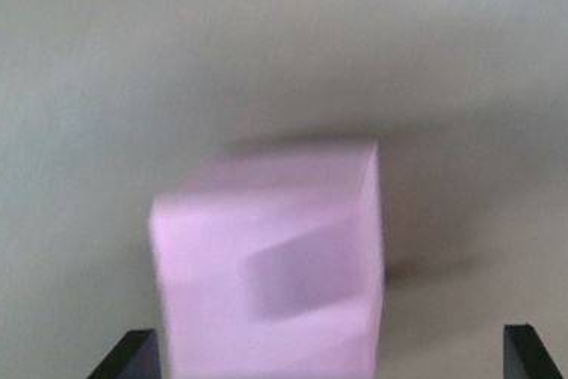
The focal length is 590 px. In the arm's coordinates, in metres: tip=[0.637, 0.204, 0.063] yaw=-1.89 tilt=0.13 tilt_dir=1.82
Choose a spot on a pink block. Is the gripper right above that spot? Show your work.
Pink block: at (266, 243)
Going straight down, the gripper lands at: (338, 320)
Gap right in the picture ≈ -0.020 m
Gap up in the picture ≈ 0.023 m
Picture right, in the arm's axes = (cos(yaw), sin(yaw)) = (cos(-1.89), sin(-1.89)) = (-0.314, -0.949)
Picture up, in the arm's axes = (-sin(yaw), cos(yaw)) = (0.949, -0.314)
Move = gap right × picture right + gap up × picture up = -0.020 × (-0.314, -0.949) + 0.023 × (0.949, -0.314) = (0.028, 0.012) m
New position = tip + move = (0.637, 0.204) + (0.028, 0.012) = (0.665, 0.216) m
Length of the move = √(0.028² + 0.012²) = 0.030 m
Lined up (within 0.02 m)? 0.030 ≥ 0.02, so no
